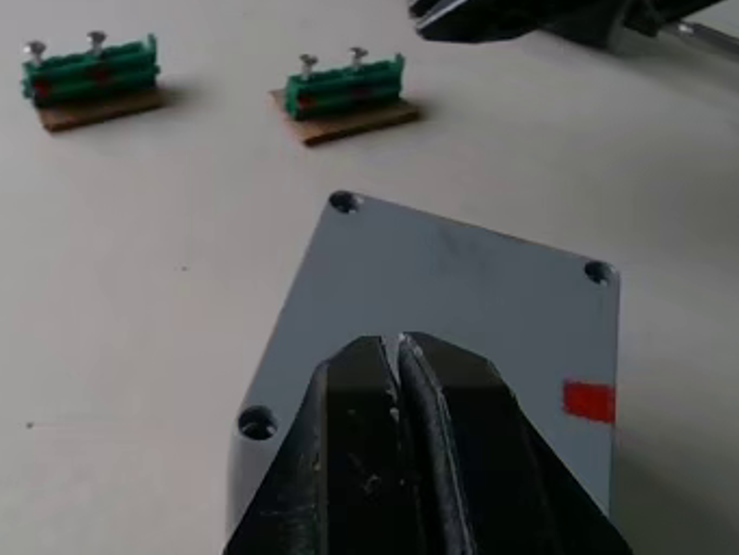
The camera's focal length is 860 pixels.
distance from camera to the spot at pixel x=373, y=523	2.5 in
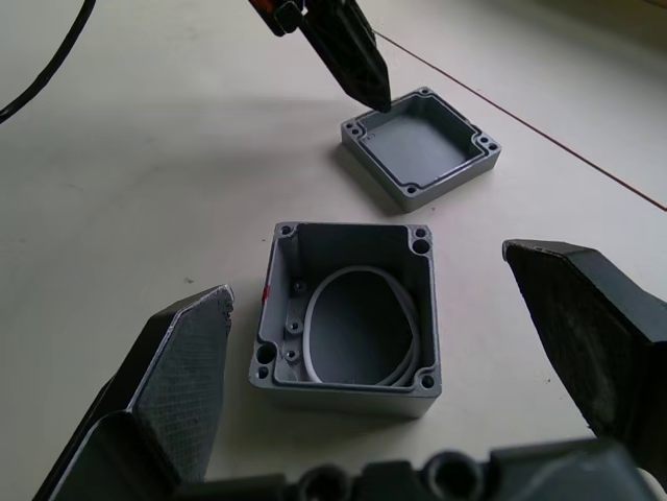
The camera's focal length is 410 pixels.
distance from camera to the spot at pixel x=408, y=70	12.7 in
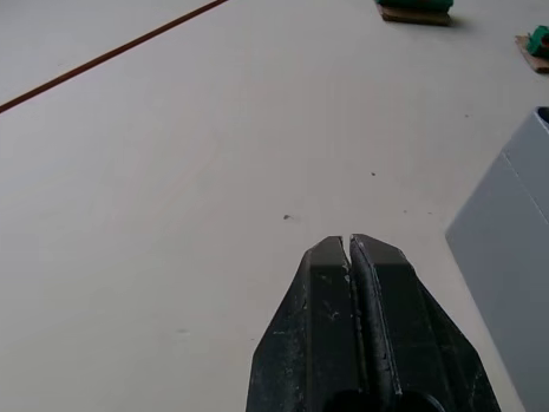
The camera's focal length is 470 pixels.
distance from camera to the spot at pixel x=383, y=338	2.5 in
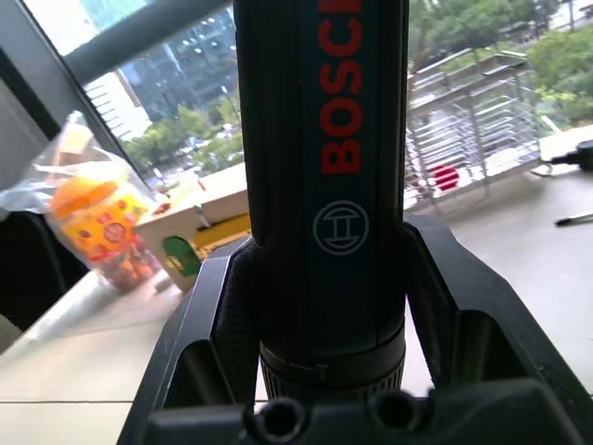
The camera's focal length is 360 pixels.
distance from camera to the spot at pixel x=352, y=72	2.5 in
